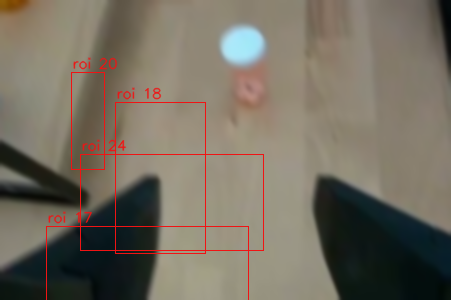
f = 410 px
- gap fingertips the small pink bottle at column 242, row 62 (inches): 5.8
